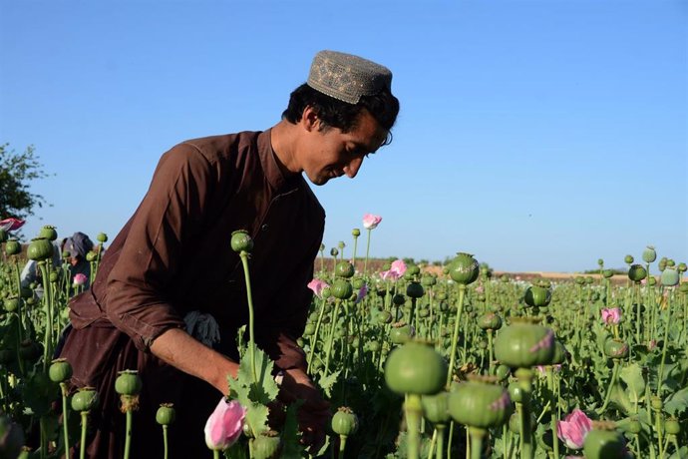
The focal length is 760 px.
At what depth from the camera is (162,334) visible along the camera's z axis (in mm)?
1917

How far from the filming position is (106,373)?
2207 mm

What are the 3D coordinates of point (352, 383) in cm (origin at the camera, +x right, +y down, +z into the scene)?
(4, 69, 339)

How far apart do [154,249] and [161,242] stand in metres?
0.03

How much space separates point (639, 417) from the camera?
268 centimetres

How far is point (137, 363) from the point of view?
2.24 meters

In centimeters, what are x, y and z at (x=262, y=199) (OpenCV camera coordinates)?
(-25, -9, 232)

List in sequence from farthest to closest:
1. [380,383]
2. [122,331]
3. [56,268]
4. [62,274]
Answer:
[62,274], [56,268], [380,383], [122,331]

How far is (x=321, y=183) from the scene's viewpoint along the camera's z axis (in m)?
2.27

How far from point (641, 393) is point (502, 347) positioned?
7.25 feet

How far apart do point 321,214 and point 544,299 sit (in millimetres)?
1080

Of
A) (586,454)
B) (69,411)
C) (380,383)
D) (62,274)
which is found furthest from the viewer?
(62,274)

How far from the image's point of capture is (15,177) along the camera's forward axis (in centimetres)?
2547

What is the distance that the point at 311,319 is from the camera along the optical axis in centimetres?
373

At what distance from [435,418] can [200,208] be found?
3.88 ft

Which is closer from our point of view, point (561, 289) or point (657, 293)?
point (657, 293)

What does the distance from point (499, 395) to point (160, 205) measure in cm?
136

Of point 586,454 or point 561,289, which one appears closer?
point 586,454

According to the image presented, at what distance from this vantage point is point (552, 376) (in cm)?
240

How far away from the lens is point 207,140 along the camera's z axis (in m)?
2.22

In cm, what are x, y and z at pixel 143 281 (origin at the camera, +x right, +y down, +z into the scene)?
(-53, 14, 201)

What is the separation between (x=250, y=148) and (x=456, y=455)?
1.52m
